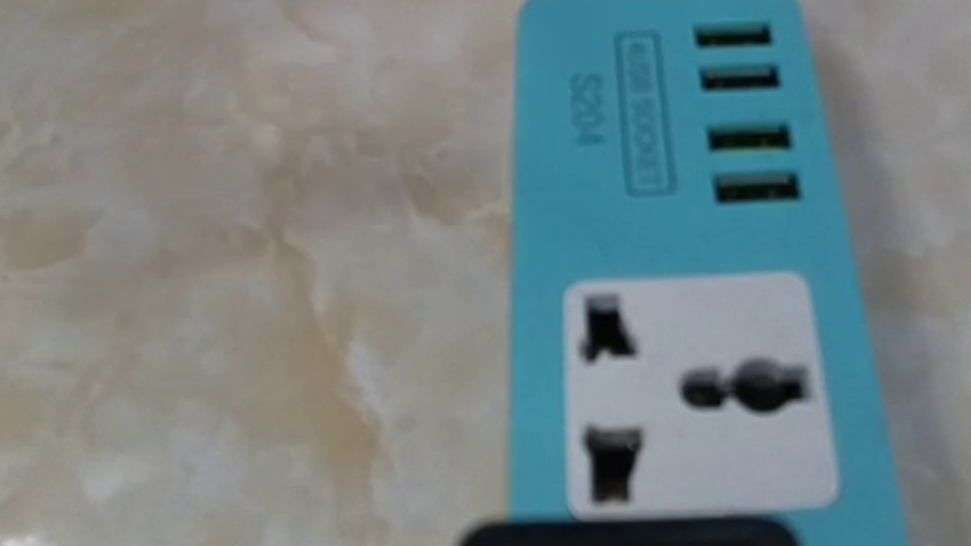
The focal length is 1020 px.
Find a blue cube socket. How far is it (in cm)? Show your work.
Pixel: (674, 162)
Opposite edges: (514, 361), (861, 308)
Apparent size = sqrt((861 - 514)**2 + (361 - 308)**2) = 351 px
Real size ~ 4.7 cm
Depth = focal length * real size / apparent size = 1020 * 4.7 / 351 = 13.7 cm
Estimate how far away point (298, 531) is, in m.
0.149
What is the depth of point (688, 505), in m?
0.120
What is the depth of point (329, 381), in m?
0.164
